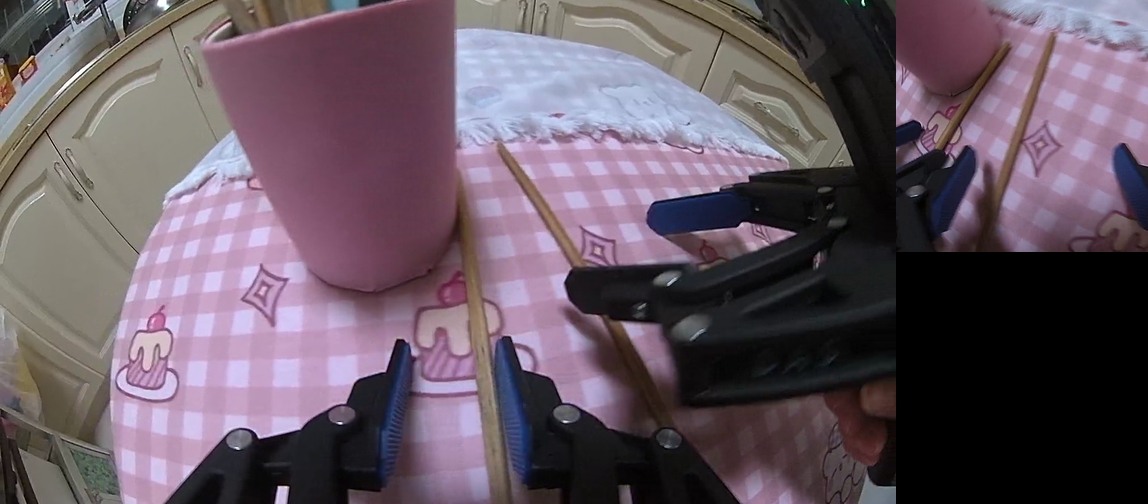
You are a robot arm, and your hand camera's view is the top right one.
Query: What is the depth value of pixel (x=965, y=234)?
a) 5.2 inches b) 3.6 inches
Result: a
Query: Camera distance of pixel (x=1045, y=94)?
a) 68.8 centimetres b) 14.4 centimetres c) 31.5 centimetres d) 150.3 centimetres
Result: b
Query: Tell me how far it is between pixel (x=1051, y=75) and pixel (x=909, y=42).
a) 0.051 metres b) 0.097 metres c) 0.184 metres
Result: b
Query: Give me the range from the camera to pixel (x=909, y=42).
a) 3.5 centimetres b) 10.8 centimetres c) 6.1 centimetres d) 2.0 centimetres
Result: b
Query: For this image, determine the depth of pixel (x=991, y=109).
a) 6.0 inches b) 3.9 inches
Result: a
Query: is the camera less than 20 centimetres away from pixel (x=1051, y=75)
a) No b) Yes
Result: b
